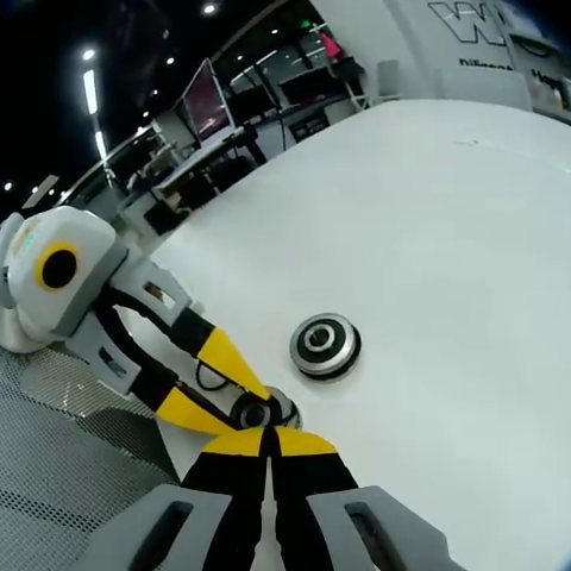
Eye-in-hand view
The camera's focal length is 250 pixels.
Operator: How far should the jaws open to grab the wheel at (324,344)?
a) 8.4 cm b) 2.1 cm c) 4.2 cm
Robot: c
